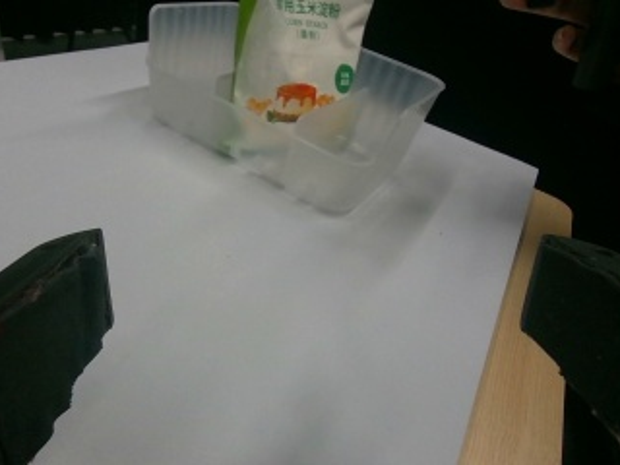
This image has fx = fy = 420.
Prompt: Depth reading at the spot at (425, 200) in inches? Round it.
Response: 15 in

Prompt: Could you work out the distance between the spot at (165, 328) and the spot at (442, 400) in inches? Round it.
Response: 6 in

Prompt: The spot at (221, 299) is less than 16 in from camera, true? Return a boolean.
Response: true

